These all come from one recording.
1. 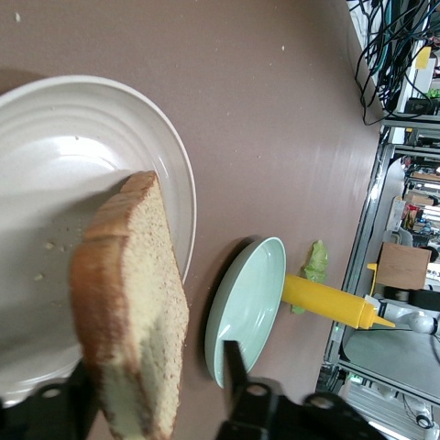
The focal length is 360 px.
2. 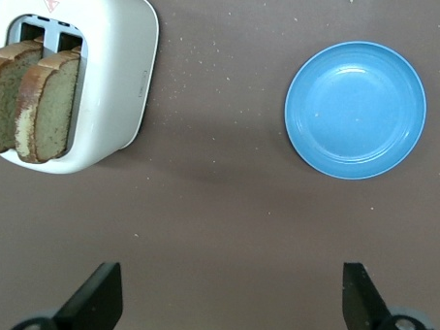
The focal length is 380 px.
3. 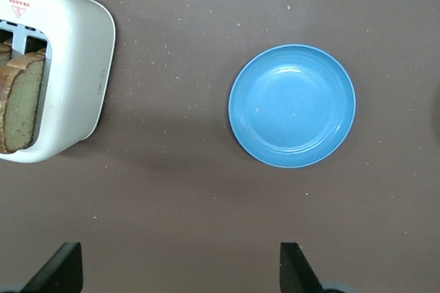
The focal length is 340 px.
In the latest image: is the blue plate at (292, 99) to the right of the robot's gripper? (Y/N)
Y
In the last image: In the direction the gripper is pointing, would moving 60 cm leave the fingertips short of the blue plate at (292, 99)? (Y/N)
N
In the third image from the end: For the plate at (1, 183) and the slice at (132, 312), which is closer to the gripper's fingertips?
slice
